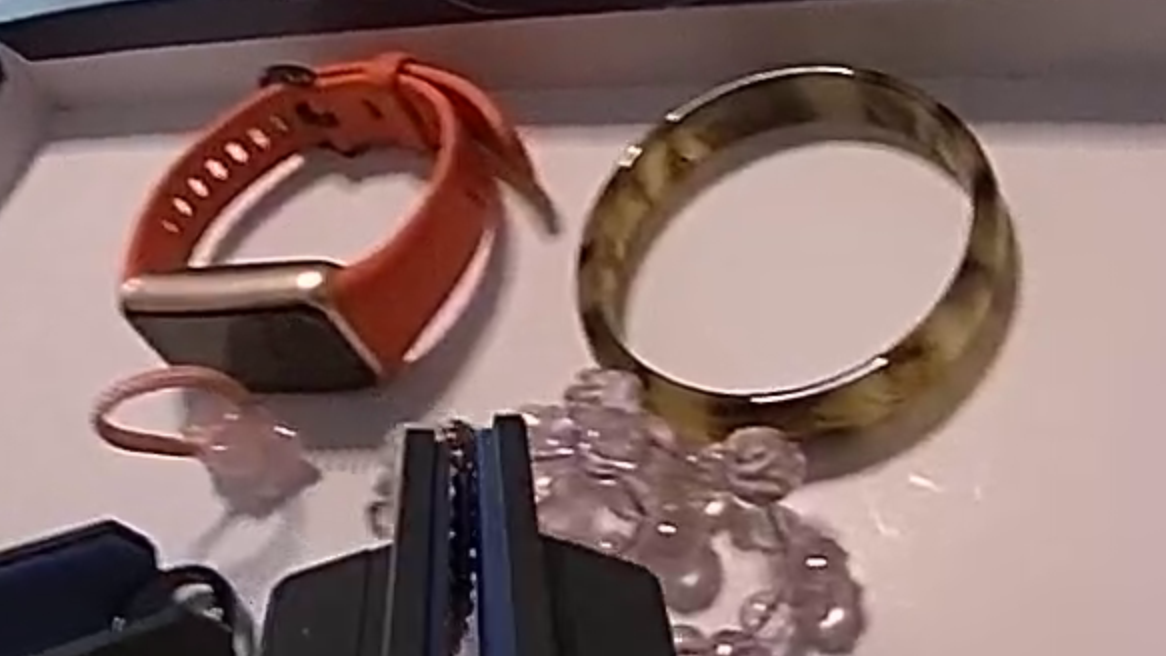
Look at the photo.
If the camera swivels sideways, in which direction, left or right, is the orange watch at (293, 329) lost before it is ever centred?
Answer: Right.
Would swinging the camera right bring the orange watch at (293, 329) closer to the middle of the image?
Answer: No.
